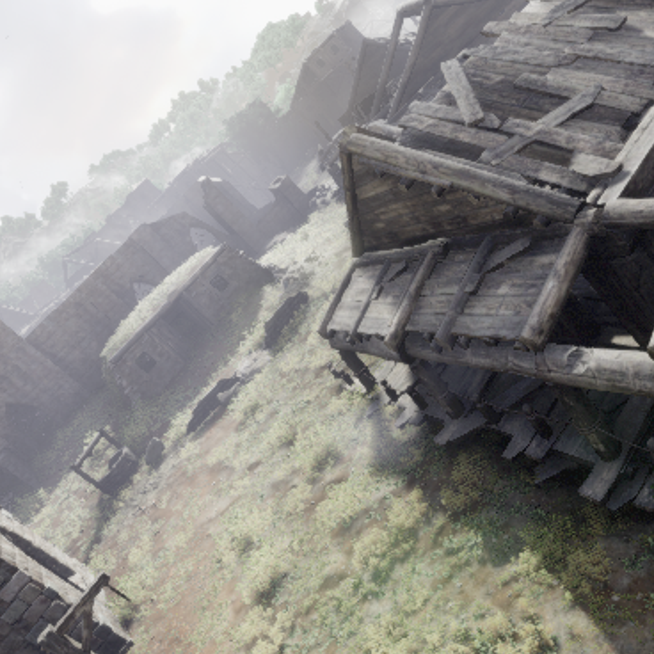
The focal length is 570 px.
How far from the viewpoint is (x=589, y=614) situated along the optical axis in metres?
7.64

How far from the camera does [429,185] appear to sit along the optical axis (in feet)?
37.5

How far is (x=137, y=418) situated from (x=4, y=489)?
8.80 m

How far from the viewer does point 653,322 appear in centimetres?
941

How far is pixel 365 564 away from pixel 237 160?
62423mm

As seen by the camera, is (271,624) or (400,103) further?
(400,103)

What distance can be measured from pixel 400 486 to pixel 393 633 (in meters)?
3.89

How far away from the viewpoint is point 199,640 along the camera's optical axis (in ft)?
44.3

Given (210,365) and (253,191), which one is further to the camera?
(253,191)

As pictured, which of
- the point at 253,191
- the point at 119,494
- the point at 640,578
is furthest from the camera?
the point at 253,191

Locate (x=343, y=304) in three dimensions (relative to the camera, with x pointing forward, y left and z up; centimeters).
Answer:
(1646, -51, 64)

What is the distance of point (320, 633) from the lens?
11256 millimetres

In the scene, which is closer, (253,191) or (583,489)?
(583,489)

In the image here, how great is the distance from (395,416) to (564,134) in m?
8.53

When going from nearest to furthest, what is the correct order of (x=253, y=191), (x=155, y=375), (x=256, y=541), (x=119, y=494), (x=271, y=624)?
1. (x=271, y=624)
2. (x=256, y=541)
3. (x=119, y=494)
4. (x=155, y=375)
5. (x=253, y=191)

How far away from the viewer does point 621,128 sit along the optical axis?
9991 millimetres

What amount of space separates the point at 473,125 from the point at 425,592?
8974 millimetres

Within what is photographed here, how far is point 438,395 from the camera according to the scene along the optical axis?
42.8 feet

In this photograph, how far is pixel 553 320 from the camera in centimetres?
888

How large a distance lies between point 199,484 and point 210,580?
213 inches

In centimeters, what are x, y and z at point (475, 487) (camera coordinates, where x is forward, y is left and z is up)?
(1158, -306, -331)

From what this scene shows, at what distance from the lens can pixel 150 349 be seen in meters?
28.1

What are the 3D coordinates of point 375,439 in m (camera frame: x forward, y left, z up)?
(15.29, -1.33, -3.05)
